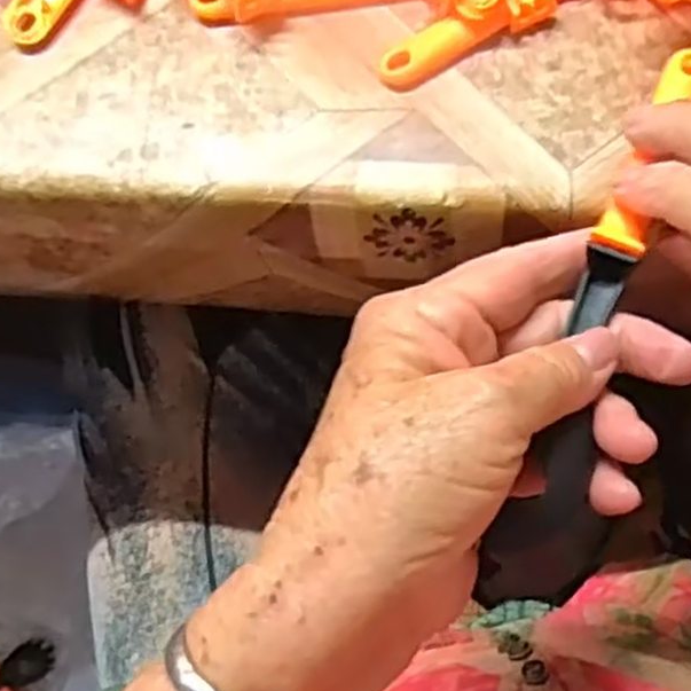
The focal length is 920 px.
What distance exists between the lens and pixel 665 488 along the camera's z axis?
0.447 meters

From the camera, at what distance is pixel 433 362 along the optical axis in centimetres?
25.1

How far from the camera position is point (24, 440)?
0.621 meters

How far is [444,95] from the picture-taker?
317 millimetres

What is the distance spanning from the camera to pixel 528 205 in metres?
0.302

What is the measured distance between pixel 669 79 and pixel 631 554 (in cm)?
24.2

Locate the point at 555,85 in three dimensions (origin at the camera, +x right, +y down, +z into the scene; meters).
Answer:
(0.072, -0.086, 0.315)

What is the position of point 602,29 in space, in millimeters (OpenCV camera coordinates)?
(89, -107, 320)

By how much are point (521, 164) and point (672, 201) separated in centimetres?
6.1

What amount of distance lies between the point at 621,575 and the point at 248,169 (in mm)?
264

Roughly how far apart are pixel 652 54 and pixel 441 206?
0.294 ft

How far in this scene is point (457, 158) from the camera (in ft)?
1.012

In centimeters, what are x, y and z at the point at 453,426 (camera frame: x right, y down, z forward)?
(2.8, 2.1, 22.8)

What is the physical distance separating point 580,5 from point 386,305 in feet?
0.452

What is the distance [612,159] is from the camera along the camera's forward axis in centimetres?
30.0

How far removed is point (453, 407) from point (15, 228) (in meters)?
0.181

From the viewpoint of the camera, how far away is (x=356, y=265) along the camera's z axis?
13.30 inches

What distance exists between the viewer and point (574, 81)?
31.4 centimetres
